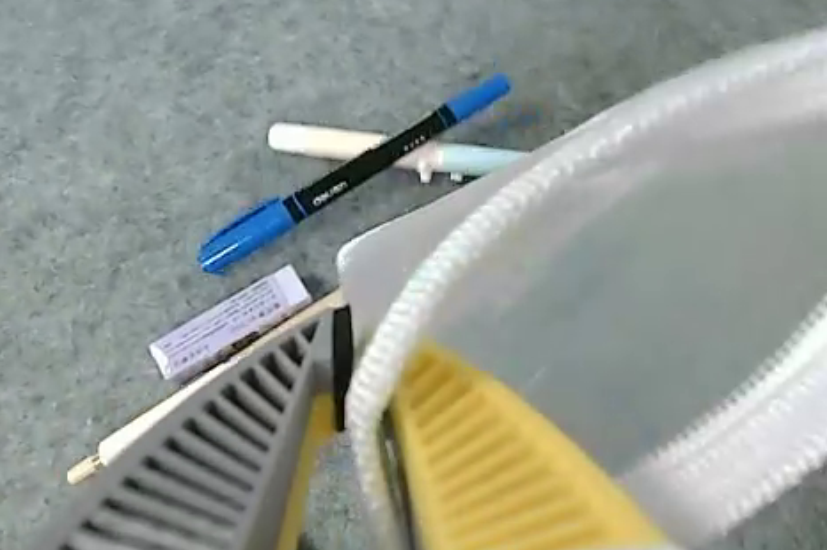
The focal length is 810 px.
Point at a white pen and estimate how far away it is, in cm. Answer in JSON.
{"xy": [311, 141], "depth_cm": 33.1}
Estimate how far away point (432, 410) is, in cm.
11.0
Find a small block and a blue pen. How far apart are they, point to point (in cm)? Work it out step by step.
Small block: pixel (233, 323), depth ≈ 30.2 cm
Blue pen: pixel (357, 172), depth ≈ 31.7 cm
Offset in the image plane ≈ 7.3 cm
Depth offset = 31.7 - 30.2 = 1.5 cm
Straight-line distance = sqrt(offset in the image plane^2 + depth offset^2) = sqrt(7.3^2 + 1.5^2) = 7.5 cm
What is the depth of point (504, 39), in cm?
35.3
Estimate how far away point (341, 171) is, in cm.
31.8
